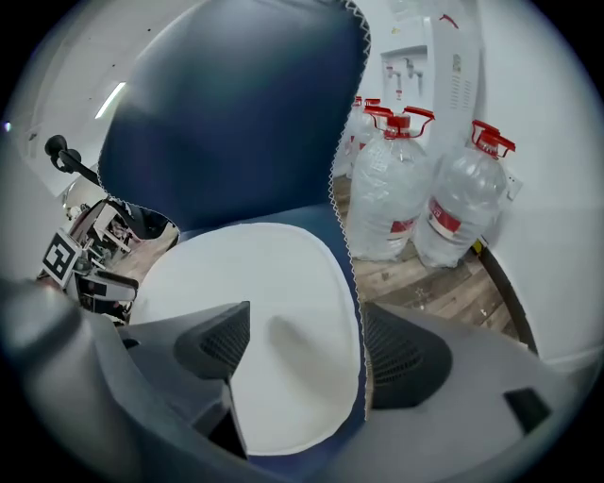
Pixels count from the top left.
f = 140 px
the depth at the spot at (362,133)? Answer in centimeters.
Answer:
Maybe 81.2 cm.
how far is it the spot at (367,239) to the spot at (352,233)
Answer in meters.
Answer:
About 0.068 m.
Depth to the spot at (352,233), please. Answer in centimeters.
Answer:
Depth: 56.7 cm.
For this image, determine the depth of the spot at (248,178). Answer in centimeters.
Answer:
It's about 19.3 cm away.
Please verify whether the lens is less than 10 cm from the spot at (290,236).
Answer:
no
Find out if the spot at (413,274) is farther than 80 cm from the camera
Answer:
no
